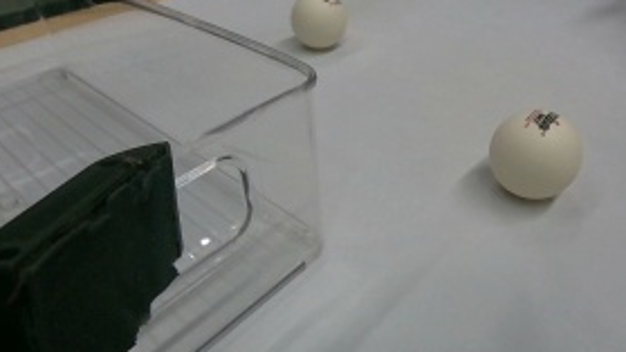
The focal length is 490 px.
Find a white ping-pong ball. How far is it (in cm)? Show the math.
Pixel: (535, 151)
Opposite edges: (490, 154), (582, 154)
Apparent size = 582 - 490 = 92 px
Physical size ≈ 3.8 cm
Distance = focal length · physical size / apparent size = 490 · 3.8 / 92 = 20.2 cm
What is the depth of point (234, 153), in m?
0.14
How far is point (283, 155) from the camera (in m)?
0.15
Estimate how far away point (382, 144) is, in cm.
25.8
